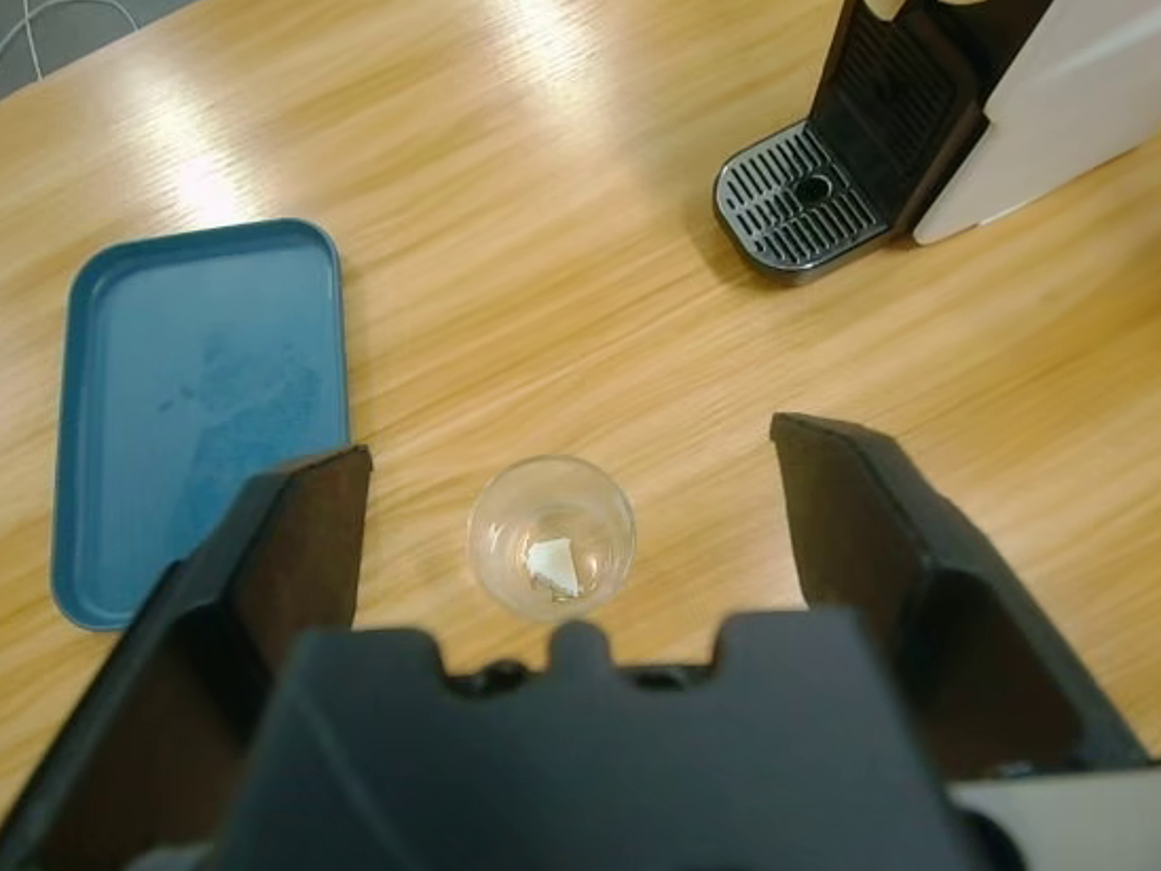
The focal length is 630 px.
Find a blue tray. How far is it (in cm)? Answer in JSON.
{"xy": [206, 337], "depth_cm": 38.7}
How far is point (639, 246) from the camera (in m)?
0.38
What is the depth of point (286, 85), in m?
0.43
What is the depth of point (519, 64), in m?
0.42
